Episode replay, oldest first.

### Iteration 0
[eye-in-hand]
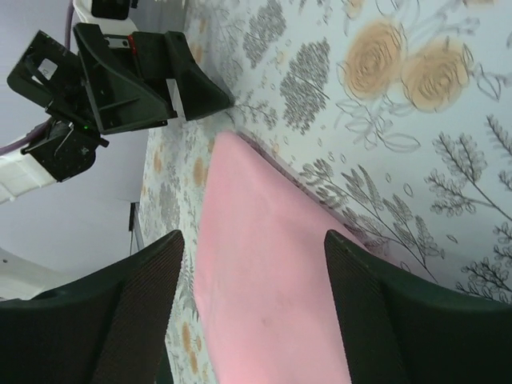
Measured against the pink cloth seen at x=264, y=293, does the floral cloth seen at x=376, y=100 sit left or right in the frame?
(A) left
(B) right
B
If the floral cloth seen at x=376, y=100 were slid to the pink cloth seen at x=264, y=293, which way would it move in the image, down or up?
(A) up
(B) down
B

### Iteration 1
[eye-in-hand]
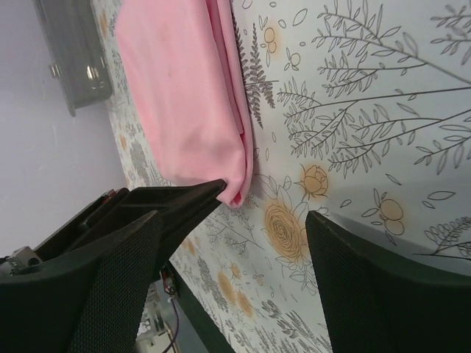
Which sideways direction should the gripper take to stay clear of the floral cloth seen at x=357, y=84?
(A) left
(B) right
A
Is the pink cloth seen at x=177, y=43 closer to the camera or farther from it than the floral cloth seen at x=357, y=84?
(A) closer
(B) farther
B
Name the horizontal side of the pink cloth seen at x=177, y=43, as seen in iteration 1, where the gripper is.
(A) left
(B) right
B
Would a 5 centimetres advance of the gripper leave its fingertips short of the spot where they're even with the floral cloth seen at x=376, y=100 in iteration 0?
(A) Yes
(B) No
A
